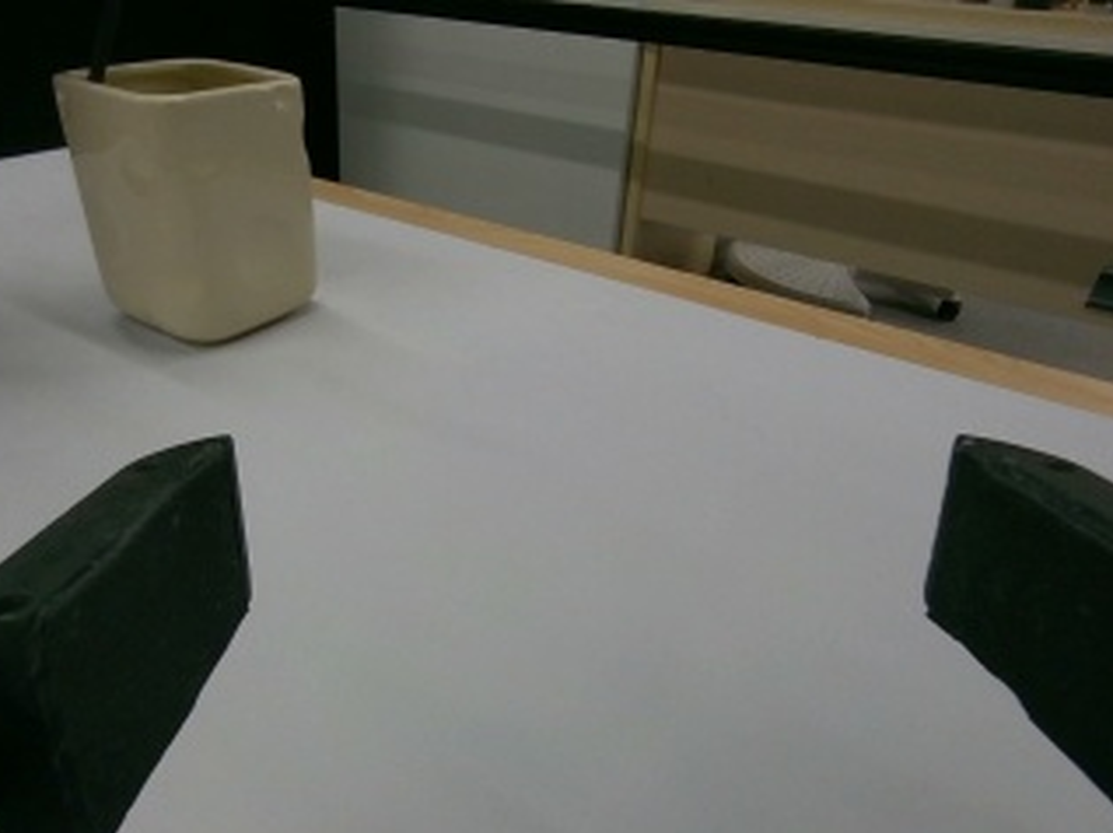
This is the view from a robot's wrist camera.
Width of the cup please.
about 3.8 in

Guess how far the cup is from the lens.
about 11.4 in

